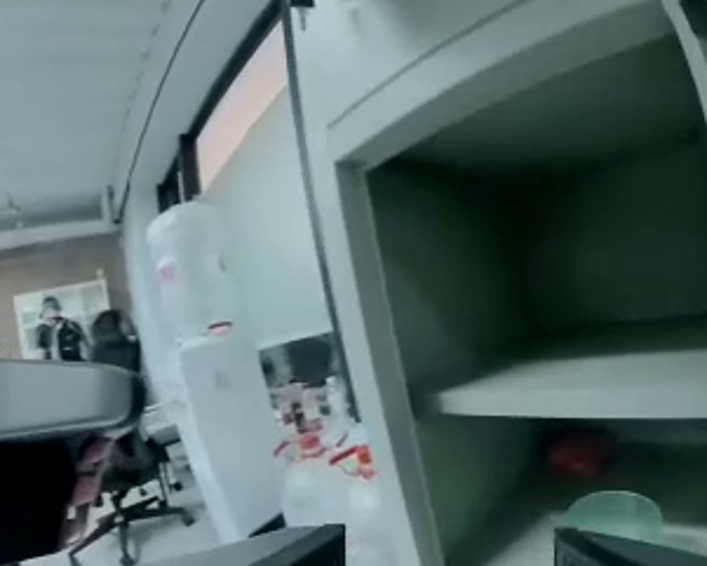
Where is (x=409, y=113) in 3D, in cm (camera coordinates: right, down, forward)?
(3.3, -11.3, 23.0)

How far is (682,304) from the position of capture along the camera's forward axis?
36.7 cm

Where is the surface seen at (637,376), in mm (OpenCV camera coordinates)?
(203, 61, 195)

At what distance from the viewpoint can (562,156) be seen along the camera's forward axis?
1.301ft

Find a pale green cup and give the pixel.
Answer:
(618,515)

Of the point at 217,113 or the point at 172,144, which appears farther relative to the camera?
the point at 172,144

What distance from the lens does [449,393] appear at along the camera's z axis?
288 millimetres

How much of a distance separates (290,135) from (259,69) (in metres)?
0.624

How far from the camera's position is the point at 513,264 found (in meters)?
0.517

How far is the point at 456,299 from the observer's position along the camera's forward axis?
1.310ft

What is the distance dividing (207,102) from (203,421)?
2303mm

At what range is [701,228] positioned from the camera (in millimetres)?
344

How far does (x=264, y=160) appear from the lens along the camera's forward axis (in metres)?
1.934

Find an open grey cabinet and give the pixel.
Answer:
[508,228]

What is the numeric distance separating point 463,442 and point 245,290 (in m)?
2.088

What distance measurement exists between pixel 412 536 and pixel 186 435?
1165 millimetres

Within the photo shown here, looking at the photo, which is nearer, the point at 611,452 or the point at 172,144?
the point at 611,452

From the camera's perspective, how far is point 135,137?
2.835 meters

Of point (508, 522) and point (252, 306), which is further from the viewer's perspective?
point (252, 306)
